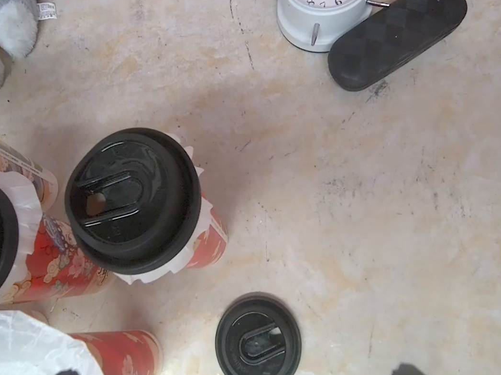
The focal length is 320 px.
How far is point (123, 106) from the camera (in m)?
0.437
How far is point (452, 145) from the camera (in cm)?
35.5
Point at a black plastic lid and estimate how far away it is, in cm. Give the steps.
Pixel: (256, 342)
Opposite edges: (216, 353), (300, 336)
Size in pixels = √((300 − 216)² + (353 − 336)²) = 86 px
Real size ≈ 8.7 cm
Depth = focal length × real size ÷ size in pixels = 320 × 8.7 ÷ 86 = 32.4 cm
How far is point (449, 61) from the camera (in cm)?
37.8
